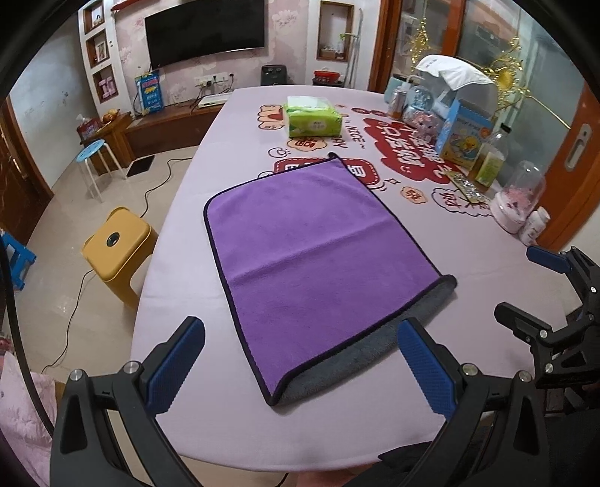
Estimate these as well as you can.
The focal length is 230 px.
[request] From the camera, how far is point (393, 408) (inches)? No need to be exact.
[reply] about 8 inches
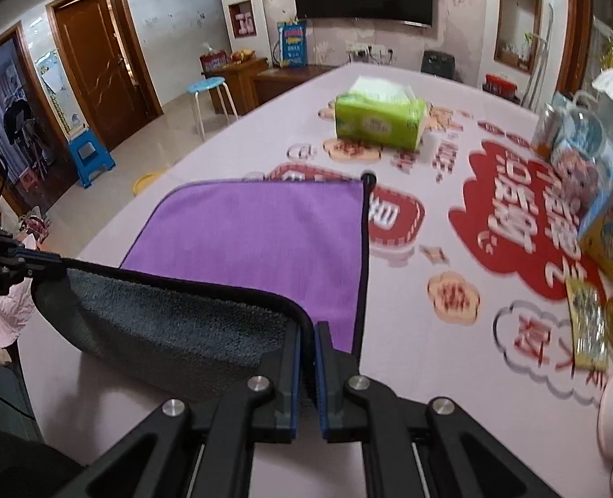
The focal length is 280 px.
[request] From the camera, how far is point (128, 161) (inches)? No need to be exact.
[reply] about 82 inches
